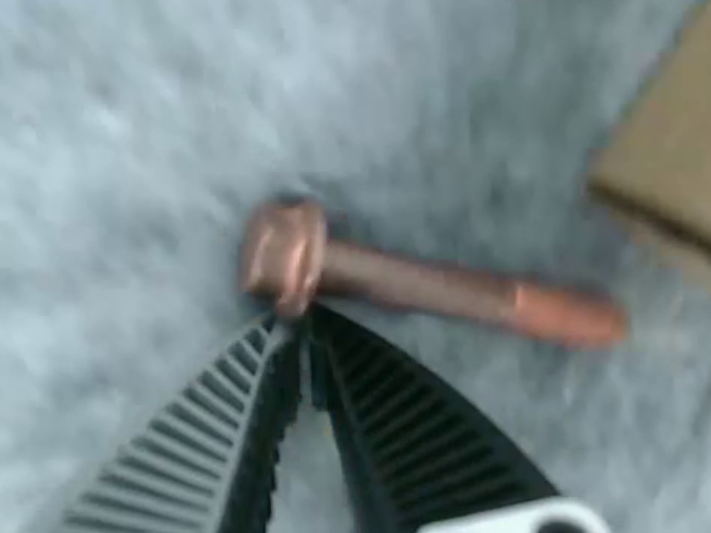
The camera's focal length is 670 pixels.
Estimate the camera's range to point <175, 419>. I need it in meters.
0.096
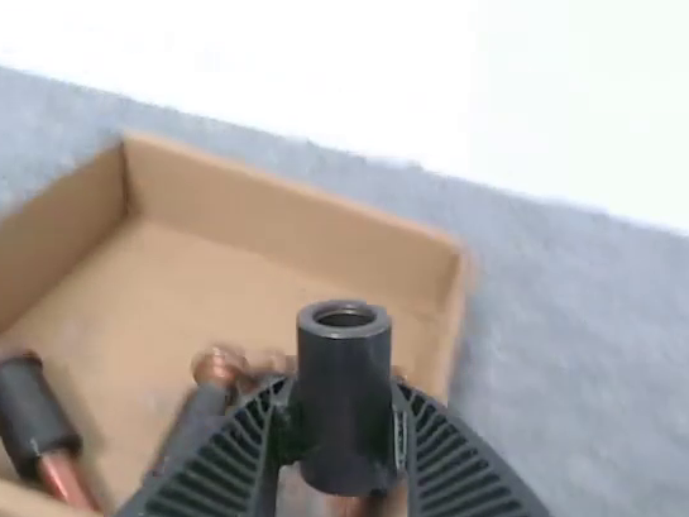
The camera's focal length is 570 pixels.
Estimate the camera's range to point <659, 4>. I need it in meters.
0.297
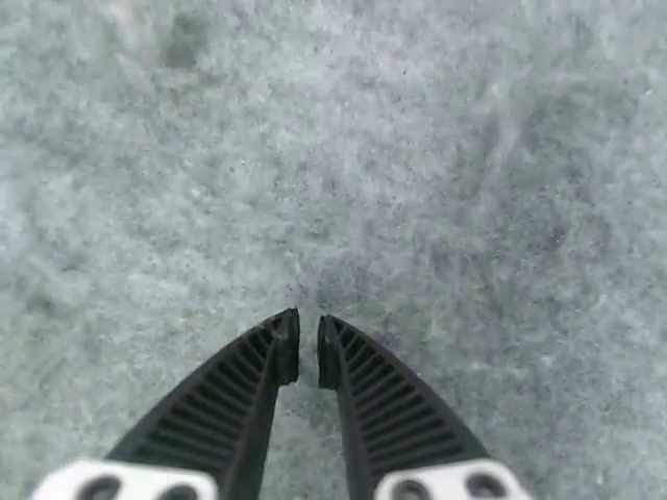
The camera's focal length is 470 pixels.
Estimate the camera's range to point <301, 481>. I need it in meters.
0.134
